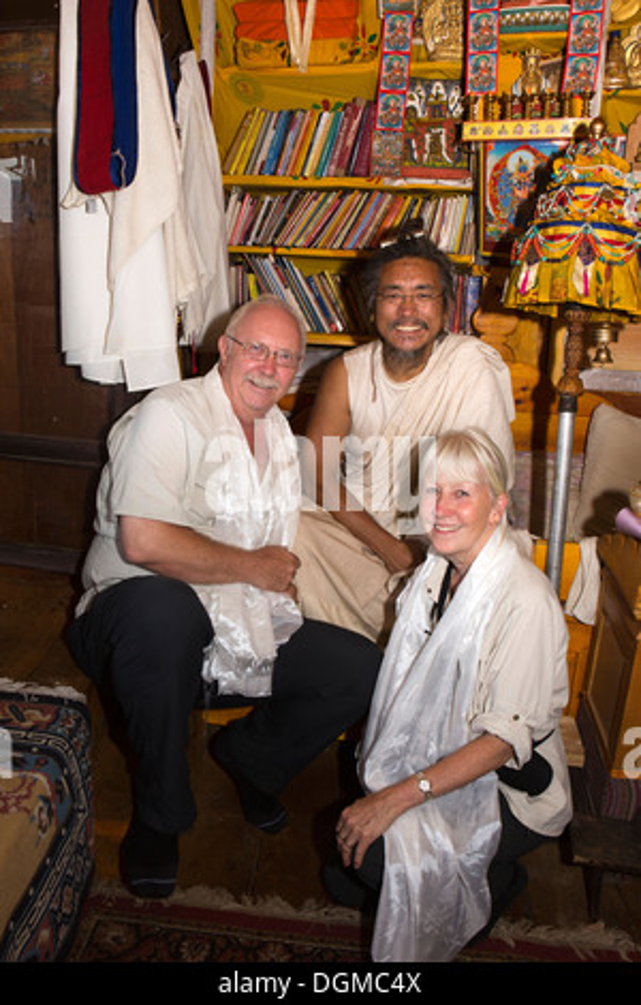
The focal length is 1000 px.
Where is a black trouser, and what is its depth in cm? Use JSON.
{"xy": [169, 689], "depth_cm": 173.7}
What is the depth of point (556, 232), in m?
1.898
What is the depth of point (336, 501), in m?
2.231
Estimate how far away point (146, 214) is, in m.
2.209
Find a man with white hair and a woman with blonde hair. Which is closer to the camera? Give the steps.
Man with white hair: at (210, 591), depth ~ 187.6 cm
Woman with blonde hair: at (458, 725), depth ~ 163.9 cm
Comparison: 163.9 < 187.6
Answer: woman with blonde hair
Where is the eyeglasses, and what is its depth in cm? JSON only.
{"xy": [266, 353], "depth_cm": 188.8}
